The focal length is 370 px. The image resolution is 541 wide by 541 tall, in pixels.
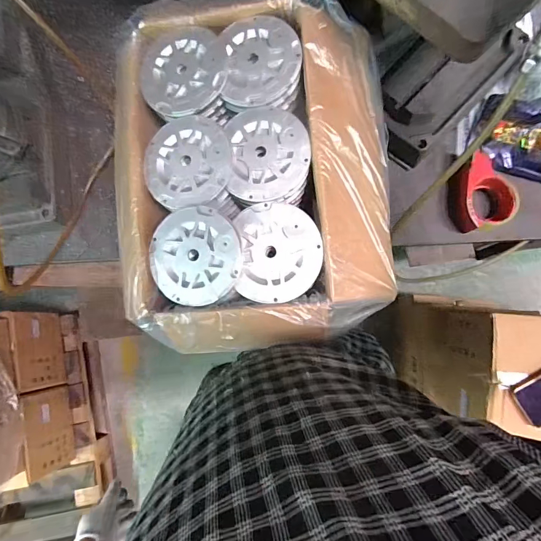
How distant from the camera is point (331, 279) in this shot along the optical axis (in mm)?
494

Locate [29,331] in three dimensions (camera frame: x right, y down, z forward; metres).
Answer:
(-0.745, 0.187, 1.148)

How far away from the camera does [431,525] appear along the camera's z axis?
0.186 metres

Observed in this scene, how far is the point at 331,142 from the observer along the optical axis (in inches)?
20.41

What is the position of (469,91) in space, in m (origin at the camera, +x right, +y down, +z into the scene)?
(0.356, -0.319, 0.662)

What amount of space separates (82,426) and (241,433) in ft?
4.057

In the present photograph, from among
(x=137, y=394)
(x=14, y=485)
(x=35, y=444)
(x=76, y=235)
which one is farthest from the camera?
(x=137, y=394)

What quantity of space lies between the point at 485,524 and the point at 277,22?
601 mm

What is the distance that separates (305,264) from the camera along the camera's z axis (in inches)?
19.82

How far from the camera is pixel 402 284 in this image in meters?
1.339

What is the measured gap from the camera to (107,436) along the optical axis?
4.498 ft

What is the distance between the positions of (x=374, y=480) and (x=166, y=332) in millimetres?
375

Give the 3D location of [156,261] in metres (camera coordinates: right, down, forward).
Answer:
(-0.163, -0.013, 0.531)

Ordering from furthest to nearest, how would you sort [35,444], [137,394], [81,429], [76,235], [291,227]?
[137,394] → [81,429] → [35,444] → [76,235] → [291,227]

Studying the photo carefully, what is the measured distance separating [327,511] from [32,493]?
4.891 ft

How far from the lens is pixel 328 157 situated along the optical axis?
514 mm

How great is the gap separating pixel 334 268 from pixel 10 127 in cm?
63.0

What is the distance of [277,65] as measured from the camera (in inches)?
20.87

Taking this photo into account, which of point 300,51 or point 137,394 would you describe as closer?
point 300,51

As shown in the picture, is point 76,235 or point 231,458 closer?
point 231,458

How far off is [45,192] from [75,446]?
0.936 metres

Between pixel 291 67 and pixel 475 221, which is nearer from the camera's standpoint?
pixel 291 67

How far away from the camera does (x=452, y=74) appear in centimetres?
64.5
